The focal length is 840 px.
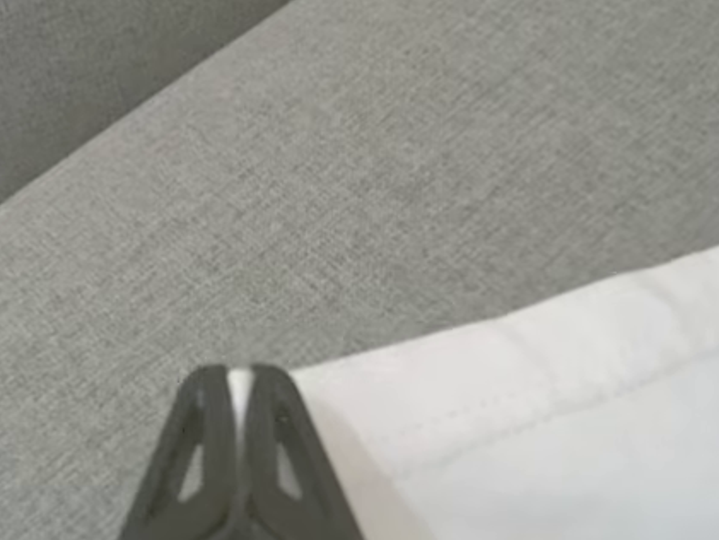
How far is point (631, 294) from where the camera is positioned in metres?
0.169

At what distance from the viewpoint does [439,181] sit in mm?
184

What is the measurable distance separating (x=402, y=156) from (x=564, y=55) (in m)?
0.045

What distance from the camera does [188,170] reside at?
0.633 feet

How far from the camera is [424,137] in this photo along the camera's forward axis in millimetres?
191

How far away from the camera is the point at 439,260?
0.173 meters

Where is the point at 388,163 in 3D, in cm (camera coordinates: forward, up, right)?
(18.8, 2.3, 0.6)

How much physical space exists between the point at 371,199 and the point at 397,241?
13 mm

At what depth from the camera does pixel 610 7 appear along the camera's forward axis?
0.208m

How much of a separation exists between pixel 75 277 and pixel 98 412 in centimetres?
3.5

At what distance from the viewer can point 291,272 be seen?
0.174 metres

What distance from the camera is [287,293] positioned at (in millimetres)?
171

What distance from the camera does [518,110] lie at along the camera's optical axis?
19.3cm

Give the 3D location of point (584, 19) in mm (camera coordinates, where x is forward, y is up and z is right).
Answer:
(207, 58, 52)

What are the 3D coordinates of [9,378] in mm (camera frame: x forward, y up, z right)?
(164, -22, -73)
